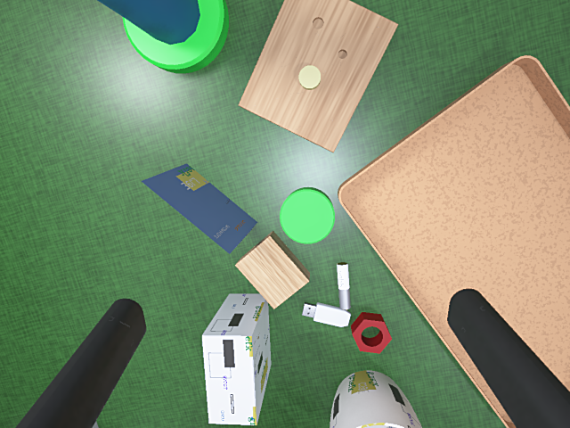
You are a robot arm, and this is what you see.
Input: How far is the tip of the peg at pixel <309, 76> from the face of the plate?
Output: about 0.8 centimeters
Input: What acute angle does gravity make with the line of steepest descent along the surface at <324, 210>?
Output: about 90 deg
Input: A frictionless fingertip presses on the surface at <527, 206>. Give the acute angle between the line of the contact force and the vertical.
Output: about 0 deg
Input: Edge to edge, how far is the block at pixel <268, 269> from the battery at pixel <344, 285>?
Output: about 2.6 centimeters
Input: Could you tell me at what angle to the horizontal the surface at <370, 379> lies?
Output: about 81 deg
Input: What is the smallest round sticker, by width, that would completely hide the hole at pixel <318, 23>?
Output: about 0.9 centimeters
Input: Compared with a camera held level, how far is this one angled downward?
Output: about 79 deg
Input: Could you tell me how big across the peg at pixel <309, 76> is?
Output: about 1.8 centimeters
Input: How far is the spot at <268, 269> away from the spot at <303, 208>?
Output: about 6.6 centimeters
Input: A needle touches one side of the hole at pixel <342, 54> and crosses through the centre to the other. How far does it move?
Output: about 0.7 centimeters
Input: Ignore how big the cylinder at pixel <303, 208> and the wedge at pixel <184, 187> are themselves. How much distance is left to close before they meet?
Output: about 2.5 centimeters
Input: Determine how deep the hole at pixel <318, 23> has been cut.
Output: about 0.4 centimeters
